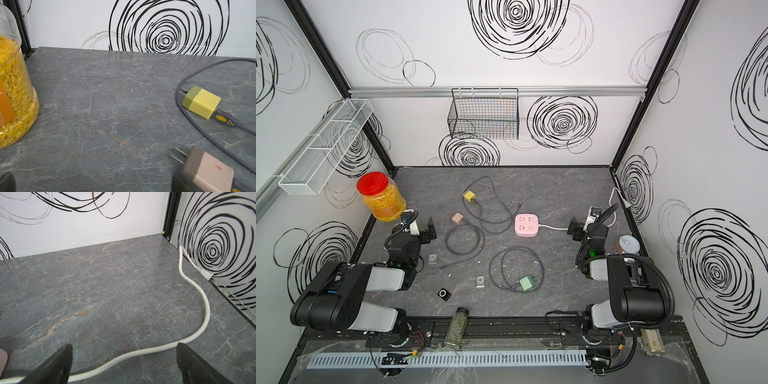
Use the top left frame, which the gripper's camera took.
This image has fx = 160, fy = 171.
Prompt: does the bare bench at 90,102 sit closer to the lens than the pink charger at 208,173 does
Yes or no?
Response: No

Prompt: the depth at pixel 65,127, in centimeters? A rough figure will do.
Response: 25 cm

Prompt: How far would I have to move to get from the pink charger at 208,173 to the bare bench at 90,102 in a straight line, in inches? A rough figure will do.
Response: 8 in

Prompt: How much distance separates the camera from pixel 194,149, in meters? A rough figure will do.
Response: 0.23 m

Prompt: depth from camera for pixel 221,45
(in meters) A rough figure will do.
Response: 0.51 m

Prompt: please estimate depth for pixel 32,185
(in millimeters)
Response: 184 mm

